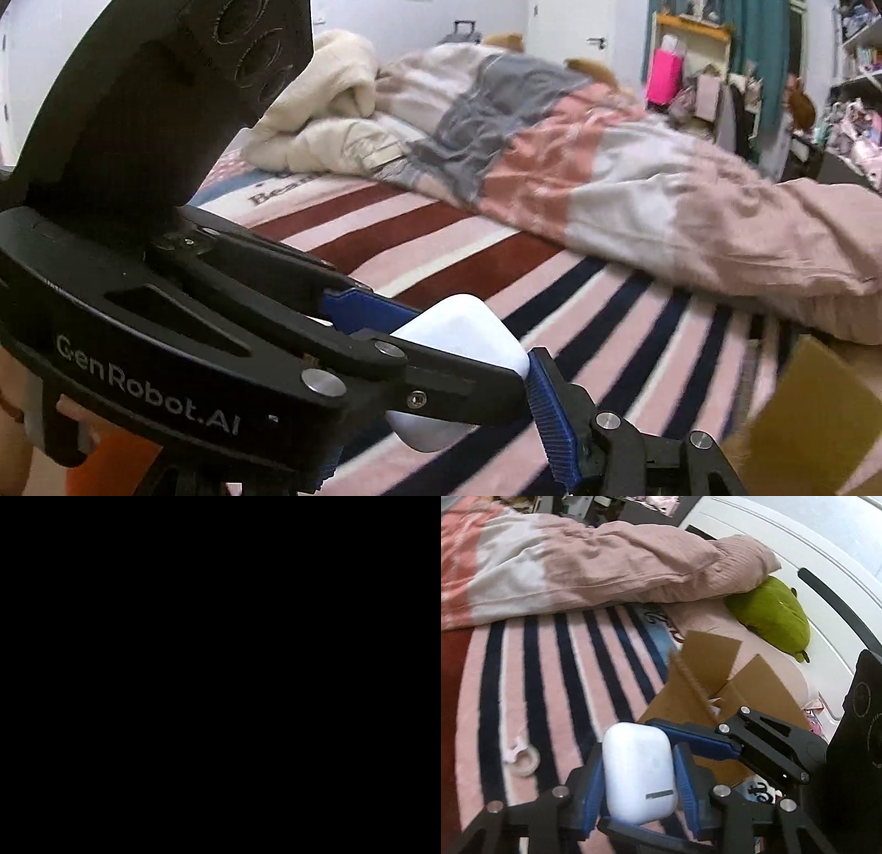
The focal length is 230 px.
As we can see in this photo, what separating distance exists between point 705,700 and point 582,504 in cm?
279.6

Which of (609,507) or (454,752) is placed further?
(609,507)

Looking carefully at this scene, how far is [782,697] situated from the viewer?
0.307 metres

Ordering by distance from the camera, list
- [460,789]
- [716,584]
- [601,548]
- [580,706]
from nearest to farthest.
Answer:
[460,789], [580,706], [601,548], [716,584]

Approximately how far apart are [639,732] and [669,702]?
0.569 feet

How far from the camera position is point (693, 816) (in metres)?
0.070

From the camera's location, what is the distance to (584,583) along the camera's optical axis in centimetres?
41.3

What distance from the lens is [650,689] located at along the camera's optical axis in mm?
426

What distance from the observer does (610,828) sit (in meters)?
0.075

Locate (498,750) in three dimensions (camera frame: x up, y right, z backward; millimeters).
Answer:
(-90, -197, -212)

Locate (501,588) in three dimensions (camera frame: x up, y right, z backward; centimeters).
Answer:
(16.5, -28.6, -31.5)

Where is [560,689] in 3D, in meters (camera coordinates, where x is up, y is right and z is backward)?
(-0.022, -0.155, -0.326)

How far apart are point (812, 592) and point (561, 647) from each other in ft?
2.895

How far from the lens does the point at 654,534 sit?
19.96 inches

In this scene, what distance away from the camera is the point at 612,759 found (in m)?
0.092

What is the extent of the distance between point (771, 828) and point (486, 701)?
1.101 ft

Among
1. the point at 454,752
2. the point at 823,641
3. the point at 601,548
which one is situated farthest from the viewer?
the point at 823,641

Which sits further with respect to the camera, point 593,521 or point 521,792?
point 593,521

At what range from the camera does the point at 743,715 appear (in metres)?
0.147

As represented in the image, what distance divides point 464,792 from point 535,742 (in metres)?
0.119

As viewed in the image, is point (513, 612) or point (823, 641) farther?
point (823, 641)

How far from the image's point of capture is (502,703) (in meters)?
0.255

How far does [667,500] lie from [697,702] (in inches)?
63.42
